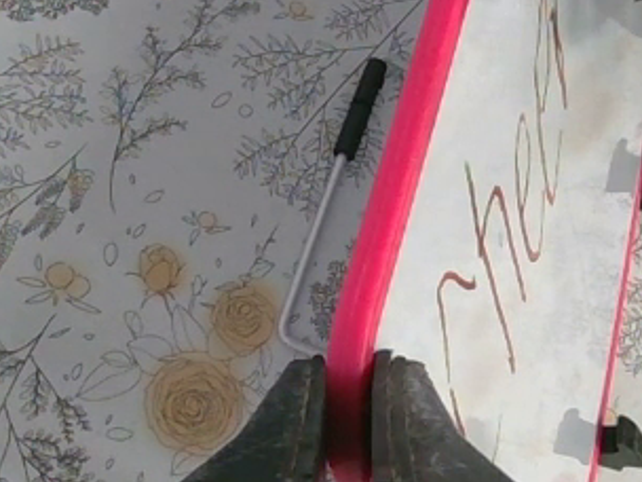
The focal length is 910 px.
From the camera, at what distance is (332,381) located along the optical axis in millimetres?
130

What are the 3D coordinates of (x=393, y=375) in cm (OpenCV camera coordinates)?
(1.0, 1.9, 12.5)

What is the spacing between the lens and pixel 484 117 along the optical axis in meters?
0.186

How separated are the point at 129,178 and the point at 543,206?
188 millimetres

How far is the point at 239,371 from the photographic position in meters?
0.370

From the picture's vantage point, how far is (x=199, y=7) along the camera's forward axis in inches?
16.30

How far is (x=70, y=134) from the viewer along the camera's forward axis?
375mm

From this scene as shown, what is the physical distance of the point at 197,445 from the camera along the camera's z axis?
355 millimetres

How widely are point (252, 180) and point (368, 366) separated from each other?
0.889ft

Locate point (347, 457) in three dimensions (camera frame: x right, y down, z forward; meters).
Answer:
(0.004, 0.028, 0.116)

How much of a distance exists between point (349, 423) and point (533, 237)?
0.129 m

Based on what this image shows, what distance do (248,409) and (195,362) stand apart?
0.028 metres

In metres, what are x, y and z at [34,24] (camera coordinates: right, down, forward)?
(-0.117, -0.089, 0.384)

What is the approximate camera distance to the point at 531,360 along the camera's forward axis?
25.9 cm

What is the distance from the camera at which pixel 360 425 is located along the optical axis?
0.418 ft

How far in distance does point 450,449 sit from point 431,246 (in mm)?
63

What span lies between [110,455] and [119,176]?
11.2 centimetres

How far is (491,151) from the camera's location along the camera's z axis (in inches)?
7.53
